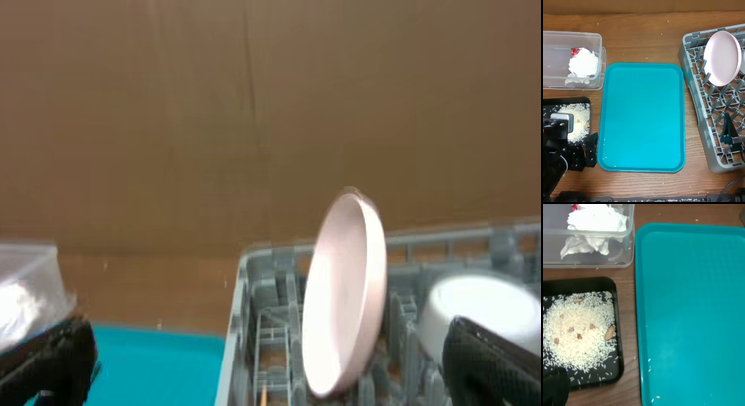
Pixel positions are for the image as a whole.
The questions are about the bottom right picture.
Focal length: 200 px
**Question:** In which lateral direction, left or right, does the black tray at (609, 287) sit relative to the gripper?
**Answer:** left

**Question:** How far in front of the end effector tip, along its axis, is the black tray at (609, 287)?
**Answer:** approx. 28.3 centimeters

